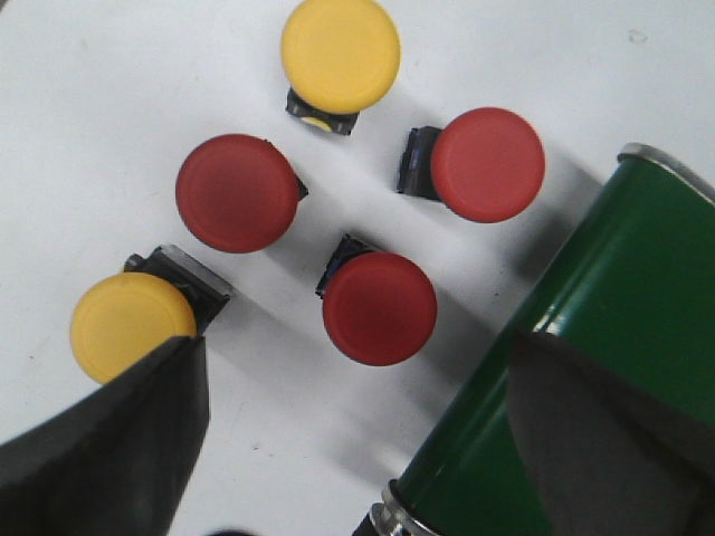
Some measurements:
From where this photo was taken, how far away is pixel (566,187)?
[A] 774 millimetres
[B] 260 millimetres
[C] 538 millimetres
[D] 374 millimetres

B

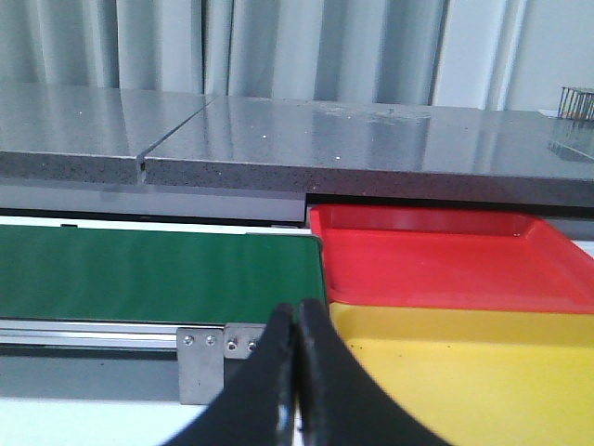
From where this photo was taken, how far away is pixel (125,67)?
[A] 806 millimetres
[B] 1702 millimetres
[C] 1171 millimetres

C

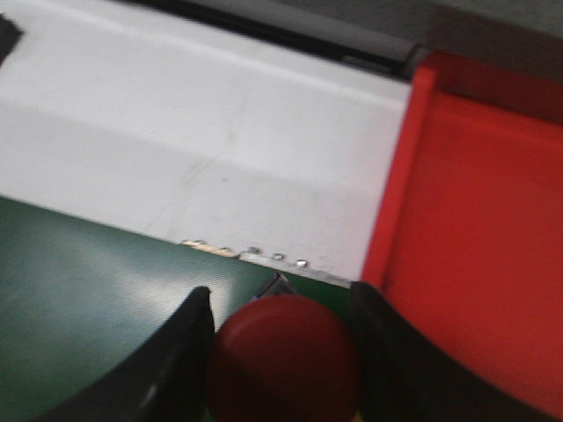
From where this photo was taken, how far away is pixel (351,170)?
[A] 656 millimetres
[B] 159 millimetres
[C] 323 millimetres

C

